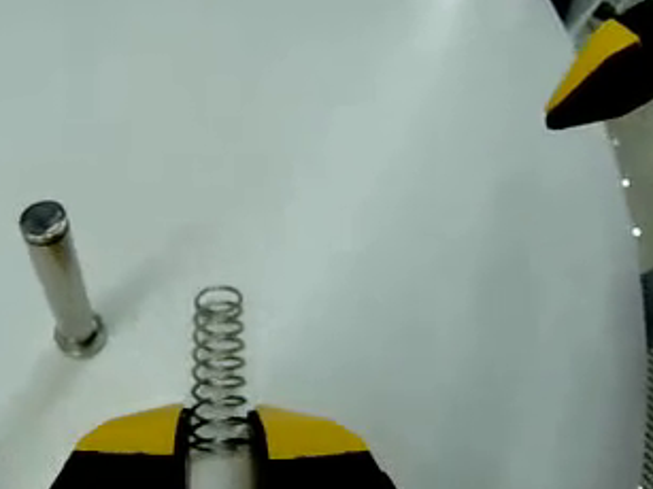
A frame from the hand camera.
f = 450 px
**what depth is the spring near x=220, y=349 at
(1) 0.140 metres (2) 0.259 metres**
1

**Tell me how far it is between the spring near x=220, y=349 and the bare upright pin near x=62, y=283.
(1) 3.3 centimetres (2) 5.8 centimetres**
2

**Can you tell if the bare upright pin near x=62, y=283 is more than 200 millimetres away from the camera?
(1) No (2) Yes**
1

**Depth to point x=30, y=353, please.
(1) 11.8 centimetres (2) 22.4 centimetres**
1

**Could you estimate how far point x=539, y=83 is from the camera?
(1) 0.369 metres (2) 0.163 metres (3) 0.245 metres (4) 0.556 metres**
1

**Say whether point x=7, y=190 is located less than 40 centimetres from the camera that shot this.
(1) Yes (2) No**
1

